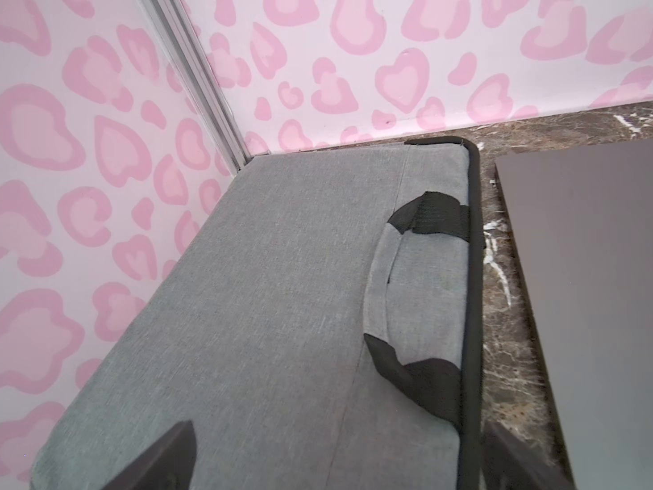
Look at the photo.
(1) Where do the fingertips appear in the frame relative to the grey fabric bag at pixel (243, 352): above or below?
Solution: The fingertips appear below the grey fabric bag at pixel (243, 352) in the frame.
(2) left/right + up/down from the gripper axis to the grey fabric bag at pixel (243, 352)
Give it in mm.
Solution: Move 72mm to the left and 72mm down.
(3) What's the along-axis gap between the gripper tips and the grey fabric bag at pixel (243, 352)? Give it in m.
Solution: Roughly 0.117m ahead of the tips.
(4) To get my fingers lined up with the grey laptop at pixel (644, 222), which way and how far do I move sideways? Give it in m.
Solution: Estimate: 0.248m to the right.
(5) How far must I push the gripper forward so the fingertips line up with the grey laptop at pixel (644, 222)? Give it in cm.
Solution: That'd be 16.7cm.
